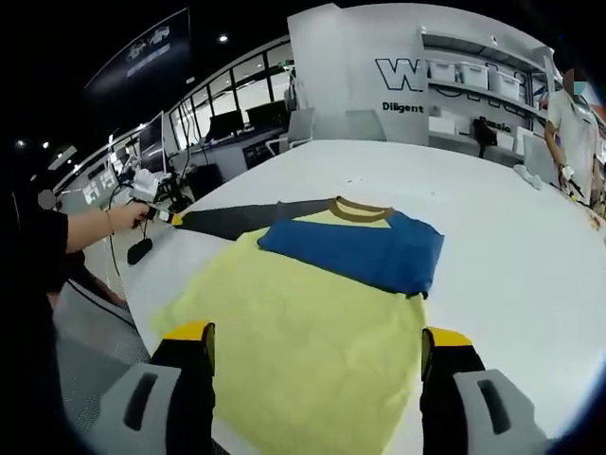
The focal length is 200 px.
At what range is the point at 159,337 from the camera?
0.210 m

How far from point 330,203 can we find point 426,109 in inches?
70.43

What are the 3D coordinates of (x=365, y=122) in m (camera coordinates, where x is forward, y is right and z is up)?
(1.747, 0.528, 1.169)

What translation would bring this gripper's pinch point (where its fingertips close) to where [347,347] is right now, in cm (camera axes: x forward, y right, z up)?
(6.3, 2.5, -6.3)

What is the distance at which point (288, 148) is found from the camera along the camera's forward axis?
7.285 ft

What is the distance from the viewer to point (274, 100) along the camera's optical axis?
308.6cm

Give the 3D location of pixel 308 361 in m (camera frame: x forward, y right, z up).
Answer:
(0.184, -0.006, -0.132)

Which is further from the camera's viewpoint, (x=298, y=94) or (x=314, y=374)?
(x=298, y=94)

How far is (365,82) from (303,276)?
267.6 centimetres

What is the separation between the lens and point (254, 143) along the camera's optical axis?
2073 mm

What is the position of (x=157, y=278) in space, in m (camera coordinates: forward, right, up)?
(0.321, -0.331, -0.086)

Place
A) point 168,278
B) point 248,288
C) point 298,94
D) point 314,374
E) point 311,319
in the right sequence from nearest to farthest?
1. point 314,374
2. point 311,319
3. point 248,288
4. point 168,278
5. point 298,94

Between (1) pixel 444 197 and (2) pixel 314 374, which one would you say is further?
(1) pixel 444 197

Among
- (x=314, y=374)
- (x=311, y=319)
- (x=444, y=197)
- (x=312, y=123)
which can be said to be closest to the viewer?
(x=314, y=374)

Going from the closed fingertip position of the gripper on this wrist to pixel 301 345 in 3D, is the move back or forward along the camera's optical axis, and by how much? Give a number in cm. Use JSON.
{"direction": "forward", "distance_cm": 7.3}

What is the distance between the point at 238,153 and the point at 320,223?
6.757 feet

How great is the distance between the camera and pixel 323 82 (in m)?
2.008

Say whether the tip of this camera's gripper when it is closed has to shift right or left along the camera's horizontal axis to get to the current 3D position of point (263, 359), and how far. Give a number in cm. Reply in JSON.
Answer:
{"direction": "left", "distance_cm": 6.8}

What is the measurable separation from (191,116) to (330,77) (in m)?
4.560

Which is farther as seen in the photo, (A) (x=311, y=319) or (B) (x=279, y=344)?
(A) (x=311, y=319)

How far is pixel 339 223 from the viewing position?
0.371 m

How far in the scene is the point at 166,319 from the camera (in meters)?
0.237

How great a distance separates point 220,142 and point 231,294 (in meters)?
2.730

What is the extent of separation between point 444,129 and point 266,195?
74.06 inches

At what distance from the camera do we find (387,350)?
17.9 centimetres

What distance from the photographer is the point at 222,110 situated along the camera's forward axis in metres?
3.694

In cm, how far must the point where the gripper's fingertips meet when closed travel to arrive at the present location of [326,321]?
10.4
